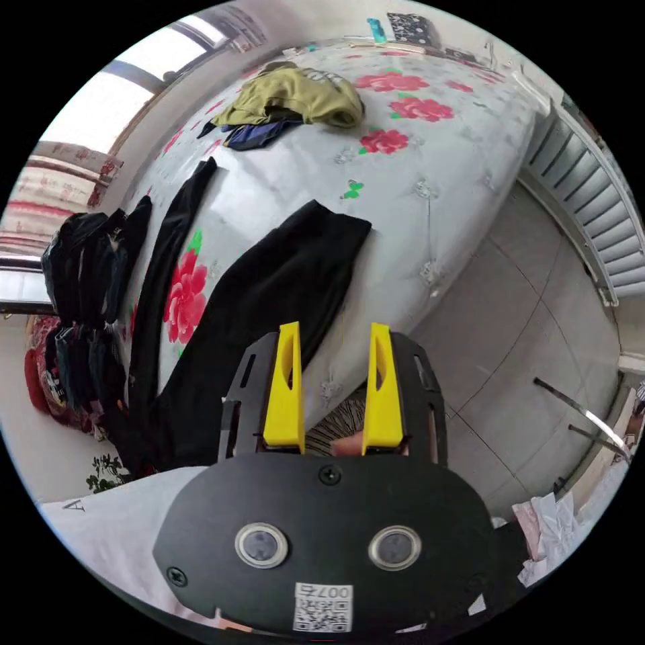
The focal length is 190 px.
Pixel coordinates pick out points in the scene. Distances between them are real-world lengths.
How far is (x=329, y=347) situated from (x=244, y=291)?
13.8 cm

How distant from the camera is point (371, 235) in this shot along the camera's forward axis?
0.640 feet

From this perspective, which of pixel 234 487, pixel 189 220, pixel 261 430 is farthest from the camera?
pixel 189 220

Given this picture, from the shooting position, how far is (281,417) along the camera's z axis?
0.065m

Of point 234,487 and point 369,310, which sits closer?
point 234,487

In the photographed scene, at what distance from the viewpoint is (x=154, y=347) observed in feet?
1.171

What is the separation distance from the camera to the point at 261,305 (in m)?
0.230

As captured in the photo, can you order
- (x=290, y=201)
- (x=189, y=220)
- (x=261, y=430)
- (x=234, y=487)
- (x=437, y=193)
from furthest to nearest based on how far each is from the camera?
(x=189, y=220), (x=290, y=201), (x=437, y=193), (x=261, y=430), (x=234, y=487)

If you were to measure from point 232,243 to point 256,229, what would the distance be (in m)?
0.052

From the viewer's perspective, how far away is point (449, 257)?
16.9 centimetres

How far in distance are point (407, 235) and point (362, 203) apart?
7.0cm

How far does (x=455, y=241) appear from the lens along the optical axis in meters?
0.164

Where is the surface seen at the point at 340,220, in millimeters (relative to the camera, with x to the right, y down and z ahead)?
(21, -127, 203)

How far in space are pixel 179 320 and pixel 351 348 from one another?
13.90 inches

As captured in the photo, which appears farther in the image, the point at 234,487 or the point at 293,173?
the point at 293,173

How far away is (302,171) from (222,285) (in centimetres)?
21.5

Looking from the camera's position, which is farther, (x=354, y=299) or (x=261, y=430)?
(x=354, y=299)

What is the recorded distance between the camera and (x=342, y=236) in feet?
0.660

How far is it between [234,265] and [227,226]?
11.7 centimetres

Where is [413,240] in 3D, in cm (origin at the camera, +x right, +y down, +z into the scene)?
(9.8, -9.6, 17.9)

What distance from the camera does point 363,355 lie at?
20.4 cm

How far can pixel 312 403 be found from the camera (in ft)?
0.738

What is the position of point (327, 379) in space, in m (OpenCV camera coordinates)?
(0.005, 0.061, 0.217)
